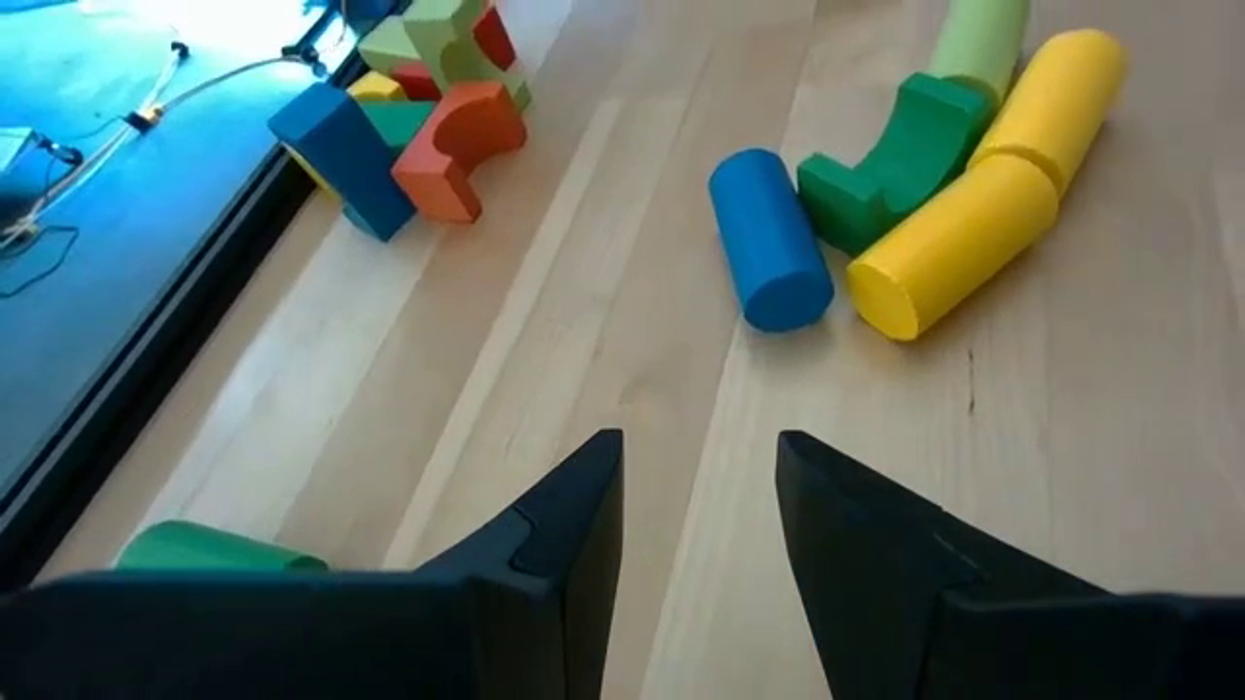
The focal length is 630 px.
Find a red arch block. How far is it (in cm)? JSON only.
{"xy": [473, 129], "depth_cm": 29.3}
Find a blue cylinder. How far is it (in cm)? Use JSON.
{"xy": [784, 288], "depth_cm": 19.4}
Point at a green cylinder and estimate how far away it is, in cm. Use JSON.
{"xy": [183, 545], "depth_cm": 19.3}
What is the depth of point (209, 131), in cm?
225.3
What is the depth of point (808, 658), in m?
0.159
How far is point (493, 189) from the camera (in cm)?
29.2
